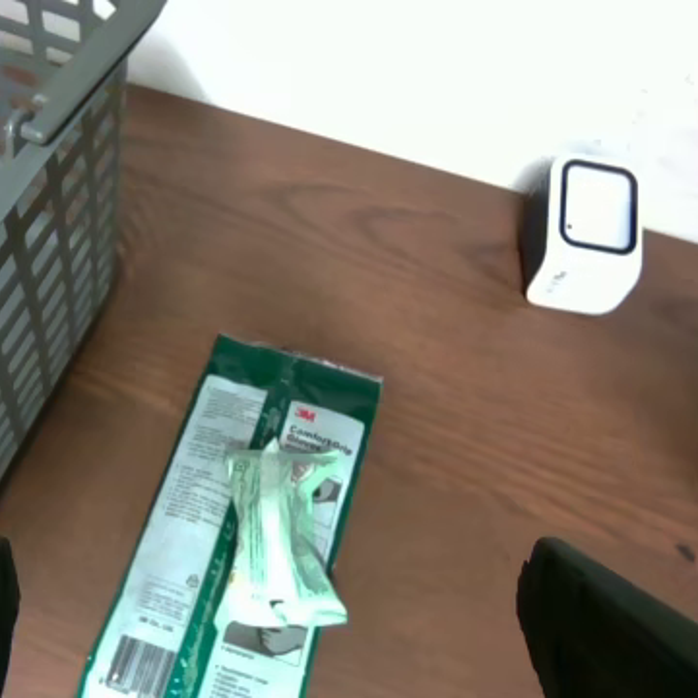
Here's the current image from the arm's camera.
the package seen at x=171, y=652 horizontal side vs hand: Left
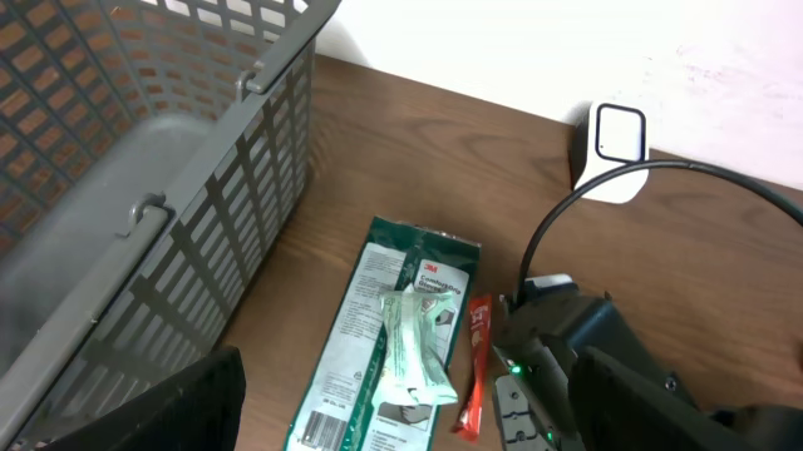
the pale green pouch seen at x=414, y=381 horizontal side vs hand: Right
